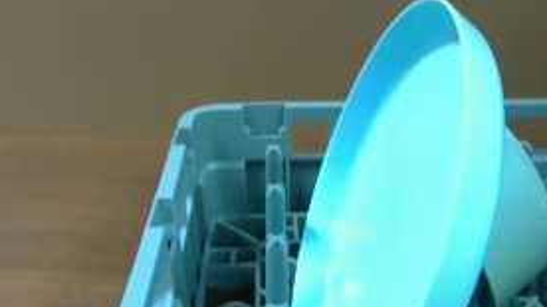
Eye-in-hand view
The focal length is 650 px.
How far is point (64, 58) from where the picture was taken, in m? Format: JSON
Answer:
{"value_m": 0.640}
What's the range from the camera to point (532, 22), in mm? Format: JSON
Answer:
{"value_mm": 574}
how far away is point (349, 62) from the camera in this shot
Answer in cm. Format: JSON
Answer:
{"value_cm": 60.9}
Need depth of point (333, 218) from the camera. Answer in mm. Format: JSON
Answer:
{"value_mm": 365}
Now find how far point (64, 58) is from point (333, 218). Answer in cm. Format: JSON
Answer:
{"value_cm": 38.6}
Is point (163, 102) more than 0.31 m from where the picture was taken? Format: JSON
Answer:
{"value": true}
